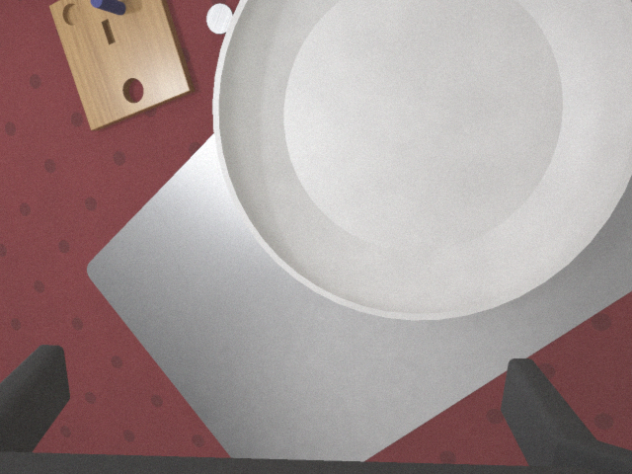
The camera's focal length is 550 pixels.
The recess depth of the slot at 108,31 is 0.007 m.
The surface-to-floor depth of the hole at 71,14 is 0.005 m.
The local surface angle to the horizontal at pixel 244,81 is 44 degrees.
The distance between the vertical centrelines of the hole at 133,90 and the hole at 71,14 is 0.081 m.
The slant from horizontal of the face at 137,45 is 0 degrees.
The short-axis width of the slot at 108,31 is 0.007 m.
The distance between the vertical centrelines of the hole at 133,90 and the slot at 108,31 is 0.050 m.
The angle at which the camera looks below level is 70 degrees.
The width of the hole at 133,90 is 0.020 m.
